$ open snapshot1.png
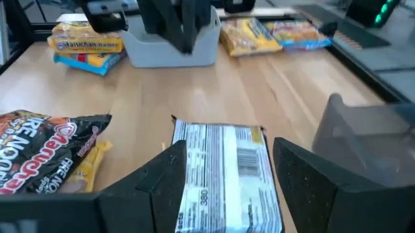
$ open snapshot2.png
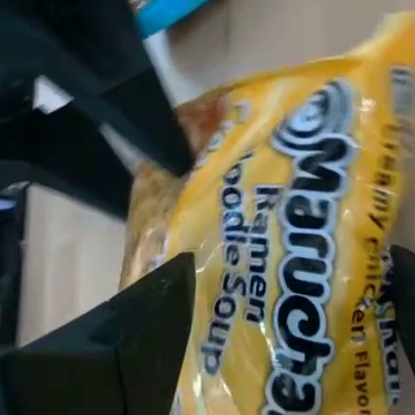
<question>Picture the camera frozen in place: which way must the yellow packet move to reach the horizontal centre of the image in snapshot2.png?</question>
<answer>left</answer>
